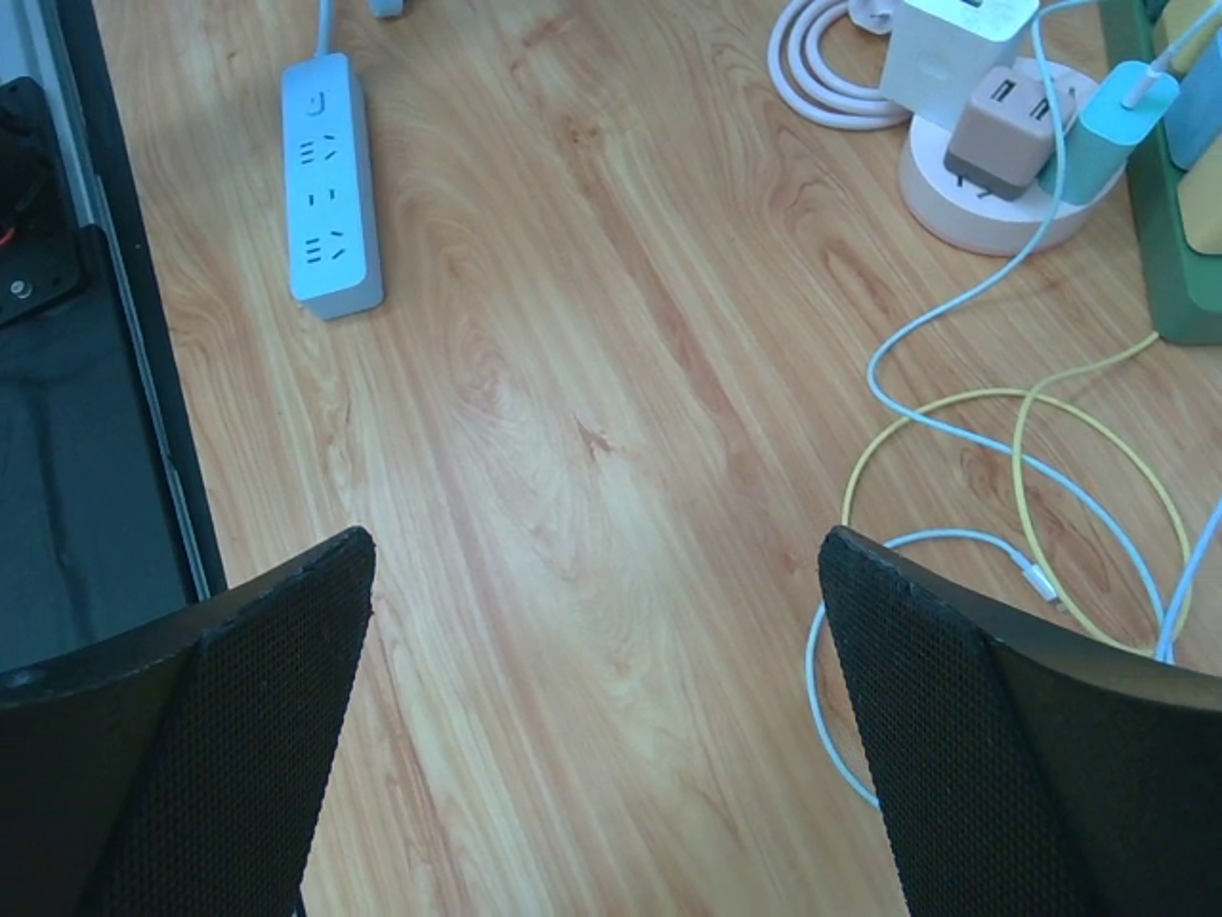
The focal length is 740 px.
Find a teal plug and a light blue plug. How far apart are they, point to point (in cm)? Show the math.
Teal plug: at (1110, 128), depth ≈ 30.6 cm
Light blue plug: at (1190, 125), depth ≈ 32.6 cm
Gap across the image ≈ 5.1 cm
Depth gap = 32.6 - 30.6 = 2.0 cm
Total distance = √(gap across the image² + depth gap²) = √(5.1² + 2.0²) = 5.5 cm
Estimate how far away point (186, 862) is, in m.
0.084
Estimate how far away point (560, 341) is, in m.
0.394
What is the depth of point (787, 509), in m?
0.347
